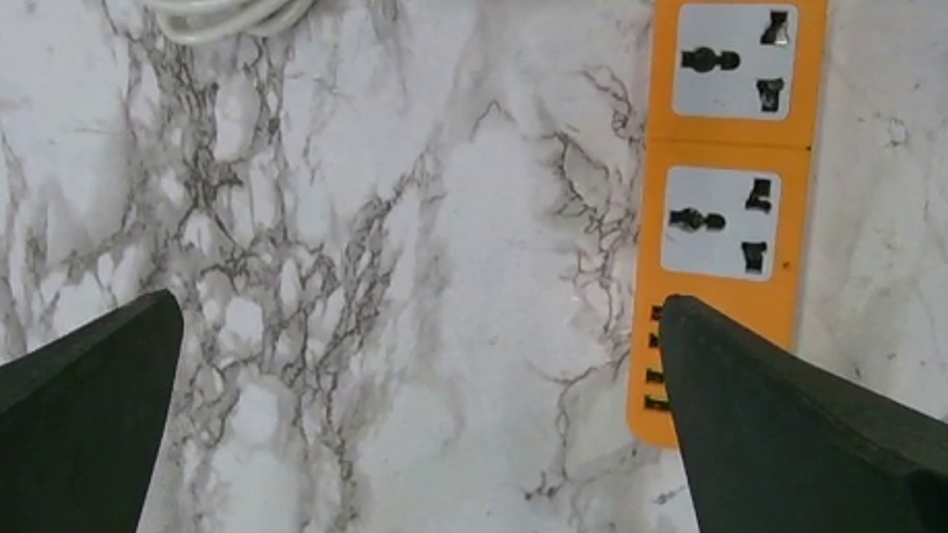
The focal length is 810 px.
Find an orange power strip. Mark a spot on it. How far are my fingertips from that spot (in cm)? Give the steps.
Where the fingertips would meet: pixel (418, 315), depth ≈ 14.9 cm
Orange power strip: pixel (740, 17), depth ≈ 23.9 cm
Ahead = object depth - fingertip depth = 23.9 - 14.9 = 9.0 cm
Right of the fingertips ≈ 9.1 cm
Down from the fingertips ≈ -7.6 cm
Total distance = √(ahead² + right² + down²) = √(9.0² + 9.1² + (-7.6)²) = 14.9 cm
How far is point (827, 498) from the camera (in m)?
0.084
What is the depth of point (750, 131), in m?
0.243
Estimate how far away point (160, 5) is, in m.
0.299
